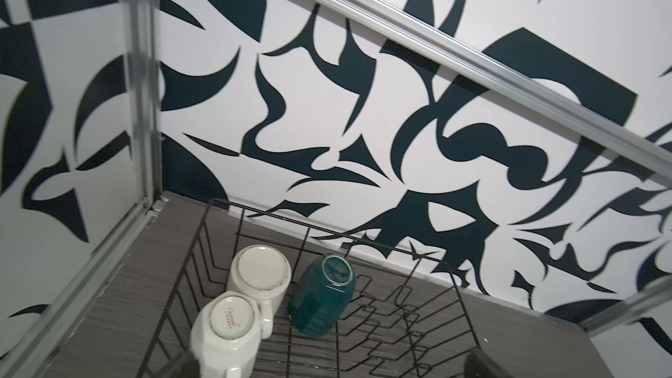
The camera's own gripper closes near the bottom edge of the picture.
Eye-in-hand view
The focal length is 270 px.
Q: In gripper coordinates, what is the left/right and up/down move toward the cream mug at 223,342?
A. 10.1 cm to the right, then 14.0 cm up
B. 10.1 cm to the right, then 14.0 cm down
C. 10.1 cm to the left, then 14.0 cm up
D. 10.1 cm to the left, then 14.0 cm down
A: D
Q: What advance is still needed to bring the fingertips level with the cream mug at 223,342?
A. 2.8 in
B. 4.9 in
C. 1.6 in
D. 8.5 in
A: B
